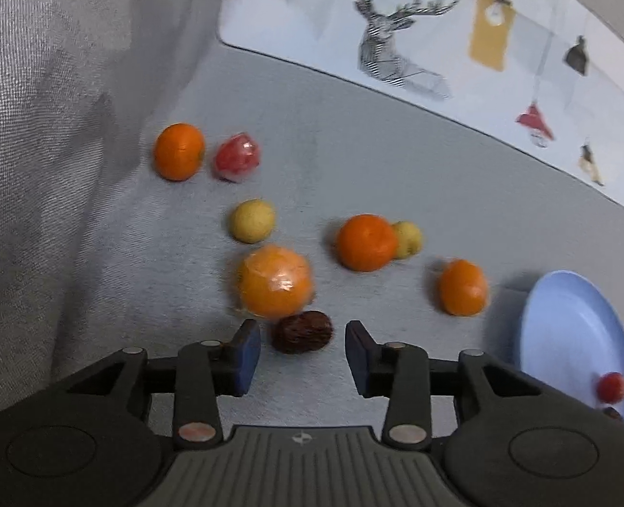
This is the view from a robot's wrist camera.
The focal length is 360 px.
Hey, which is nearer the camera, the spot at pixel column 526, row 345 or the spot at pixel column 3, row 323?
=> The spot at pixel column 3, row 323.
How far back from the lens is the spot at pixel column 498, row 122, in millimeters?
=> About 398 mm.
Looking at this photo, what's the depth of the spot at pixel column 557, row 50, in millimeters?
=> About 385 mm.
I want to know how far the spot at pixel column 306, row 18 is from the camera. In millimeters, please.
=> About 367 mm.
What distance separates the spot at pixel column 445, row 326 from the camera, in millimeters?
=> About 229 mm.
